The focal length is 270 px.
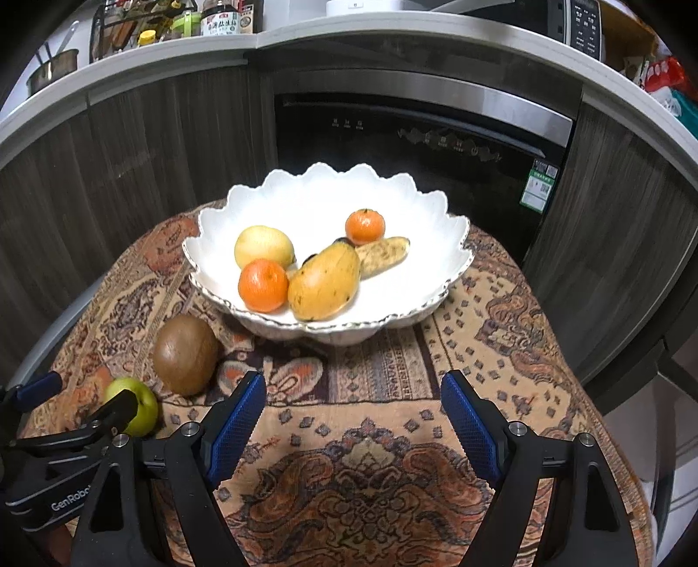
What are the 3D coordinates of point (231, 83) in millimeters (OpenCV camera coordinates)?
(-261, -468, 397)

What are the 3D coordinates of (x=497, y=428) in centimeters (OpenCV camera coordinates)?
(4.8, 4.2, 7.2)

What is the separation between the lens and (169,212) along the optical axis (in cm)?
44.2

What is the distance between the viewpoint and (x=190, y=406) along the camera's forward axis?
17.6cm

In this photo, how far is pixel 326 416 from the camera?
185 mm

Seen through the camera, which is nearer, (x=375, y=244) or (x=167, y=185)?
(x=375, y=244)

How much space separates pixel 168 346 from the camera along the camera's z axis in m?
0.16

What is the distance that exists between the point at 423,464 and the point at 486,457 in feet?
0.37

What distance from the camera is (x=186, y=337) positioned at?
16.9cm

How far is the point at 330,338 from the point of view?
0.17m

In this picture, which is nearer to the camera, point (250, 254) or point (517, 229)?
point (250, 254)

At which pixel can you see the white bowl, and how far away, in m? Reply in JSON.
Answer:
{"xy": [325, 209], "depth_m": 0.346}

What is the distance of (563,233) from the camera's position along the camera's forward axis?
1.139 ft

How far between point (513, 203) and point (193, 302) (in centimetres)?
48.9

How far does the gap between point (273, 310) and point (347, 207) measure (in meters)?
0.19

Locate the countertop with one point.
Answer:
(392, 21)

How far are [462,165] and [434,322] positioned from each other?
0.999 feet

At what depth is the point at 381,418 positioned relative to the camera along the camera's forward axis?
18.4cm

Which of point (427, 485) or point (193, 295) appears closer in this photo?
point (427, 485)
